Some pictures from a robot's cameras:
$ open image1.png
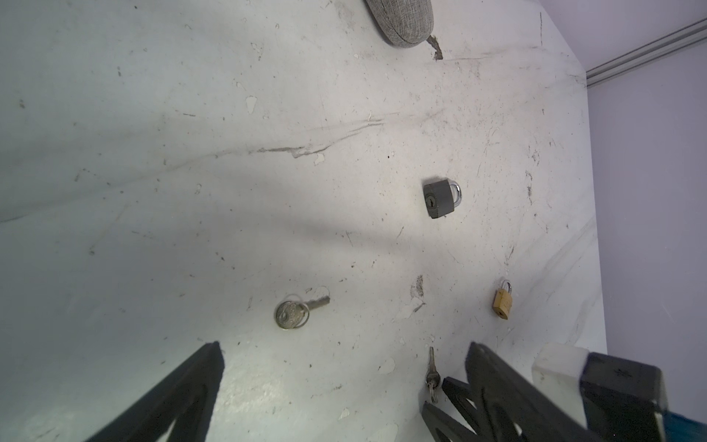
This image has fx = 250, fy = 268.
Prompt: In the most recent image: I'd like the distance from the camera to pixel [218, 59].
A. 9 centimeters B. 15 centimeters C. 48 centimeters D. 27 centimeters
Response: B

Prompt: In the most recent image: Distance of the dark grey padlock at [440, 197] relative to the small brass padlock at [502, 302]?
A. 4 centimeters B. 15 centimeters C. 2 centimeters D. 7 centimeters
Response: B

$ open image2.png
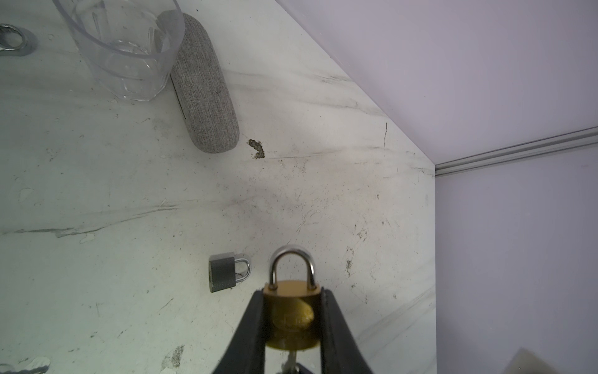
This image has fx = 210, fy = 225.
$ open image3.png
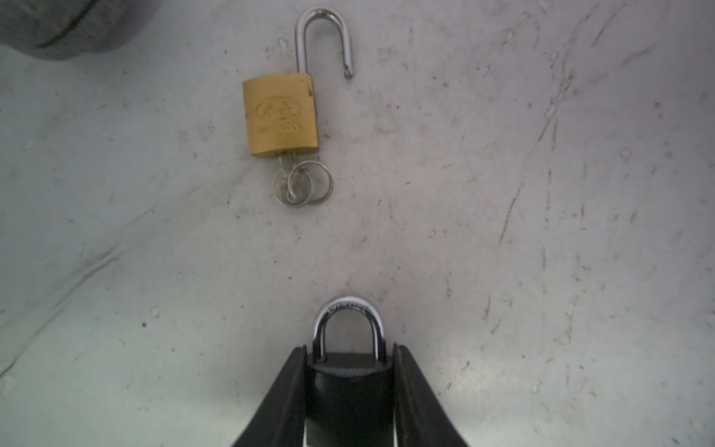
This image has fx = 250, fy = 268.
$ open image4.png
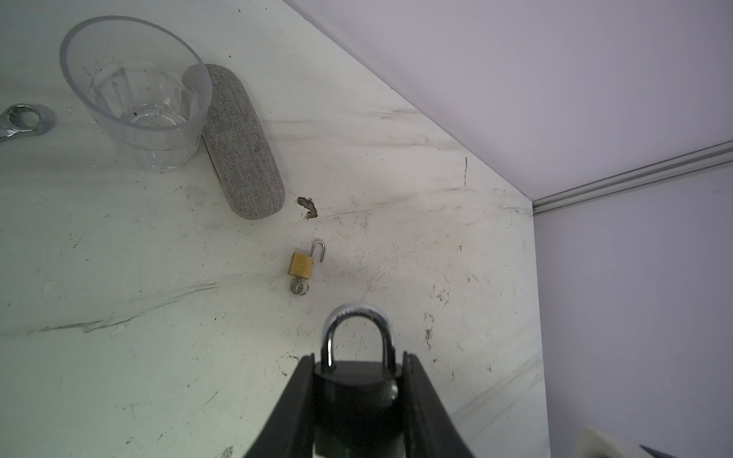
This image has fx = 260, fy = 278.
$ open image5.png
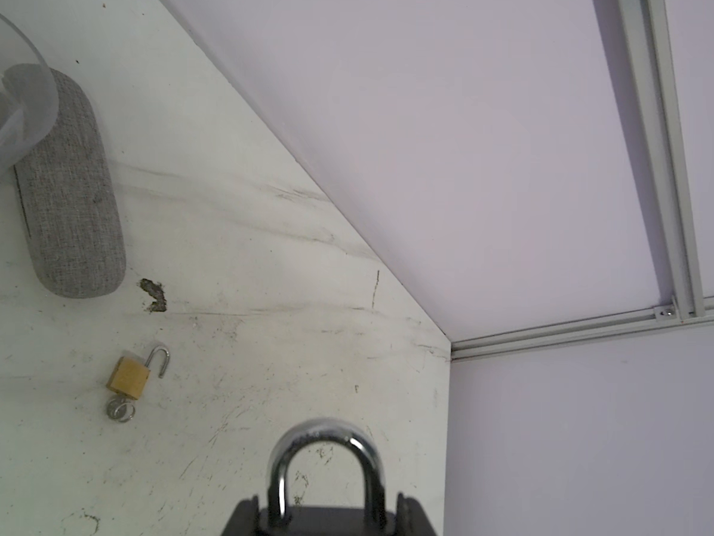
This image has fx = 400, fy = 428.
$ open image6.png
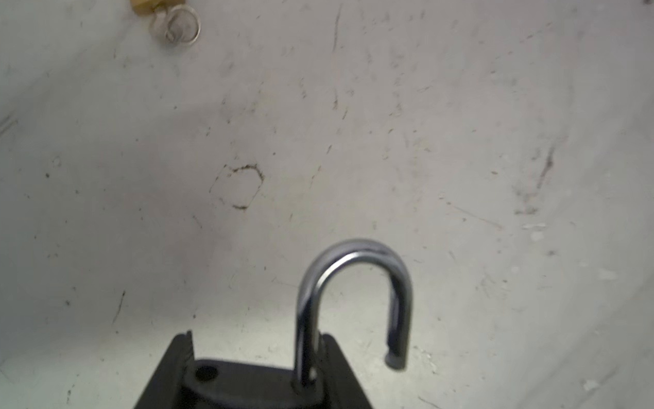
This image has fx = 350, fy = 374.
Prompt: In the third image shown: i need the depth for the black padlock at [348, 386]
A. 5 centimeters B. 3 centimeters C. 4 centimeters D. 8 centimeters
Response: D

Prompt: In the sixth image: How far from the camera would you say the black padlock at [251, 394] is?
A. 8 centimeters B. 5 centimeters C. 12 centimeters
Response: A

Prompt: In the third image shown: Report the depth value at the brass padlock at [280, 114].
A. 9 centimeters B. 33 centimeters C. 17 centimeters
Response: A

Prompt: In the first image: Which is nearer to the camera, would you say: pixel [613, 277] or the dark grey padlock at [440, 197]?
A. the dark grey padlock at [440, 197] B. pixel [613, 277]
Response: A

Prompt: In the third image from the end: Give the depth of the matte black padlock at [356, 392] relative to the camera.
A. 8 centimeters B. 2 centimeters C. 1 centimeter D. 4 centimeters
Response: A

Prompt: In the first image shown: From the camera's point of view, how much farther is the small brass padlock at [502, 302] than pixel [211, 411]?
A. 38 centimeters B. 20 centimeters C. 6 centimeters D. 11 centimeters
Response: B

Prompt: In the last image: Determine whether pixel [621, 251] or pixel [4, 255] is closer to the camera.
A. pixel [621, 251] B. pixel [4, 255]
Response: B

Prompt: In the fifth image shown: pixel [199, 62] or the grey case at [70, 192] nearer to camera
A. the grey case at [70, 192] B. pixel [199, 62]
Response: A

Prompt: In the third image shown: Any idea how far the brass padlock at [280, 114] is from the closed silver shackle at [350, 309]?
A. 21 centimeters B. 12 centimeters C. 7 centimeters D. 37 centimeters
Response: C

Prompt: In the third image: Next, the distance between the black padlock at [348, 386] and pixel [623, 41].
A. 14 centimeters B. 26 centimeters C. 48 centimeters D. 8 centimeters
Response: A

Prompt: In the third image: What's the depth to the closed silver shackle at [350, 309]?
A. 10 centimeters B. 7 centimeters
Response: A

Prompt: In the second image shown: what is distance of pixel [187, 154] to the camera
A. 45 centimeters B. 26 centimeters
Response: B

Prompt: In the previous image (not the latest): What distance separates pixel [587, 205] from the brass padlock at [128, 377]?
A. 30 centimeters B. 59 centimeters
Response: B

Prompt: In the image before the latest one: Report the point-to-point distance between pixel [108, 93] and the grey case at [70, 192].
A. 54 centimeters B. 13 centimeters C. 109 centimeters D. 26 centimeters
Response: B

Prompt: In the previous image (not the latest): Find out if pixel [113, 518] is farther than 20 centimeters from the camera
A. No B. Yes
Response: B

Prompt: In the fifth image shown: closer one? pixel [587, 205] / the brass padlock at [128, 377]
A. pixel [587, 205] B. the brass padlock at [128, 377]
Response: B

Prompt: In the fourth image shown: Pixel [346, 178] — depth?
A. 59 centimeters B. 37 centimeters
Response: B

